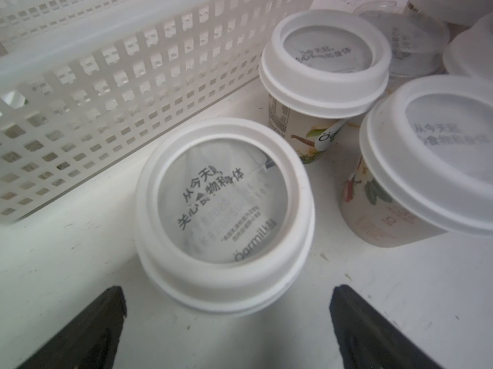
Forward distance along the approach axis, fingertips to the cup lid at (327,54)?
90mm
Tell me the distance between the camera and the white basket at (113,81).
120mm
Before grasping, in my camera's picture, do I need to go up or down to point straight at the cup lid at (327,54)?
Up
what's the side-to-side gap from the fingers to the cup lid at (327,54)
Right 59mm
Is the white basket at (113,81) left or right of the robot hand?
Left
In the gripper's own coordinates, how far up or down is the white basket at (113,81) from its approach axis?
Up 71mm
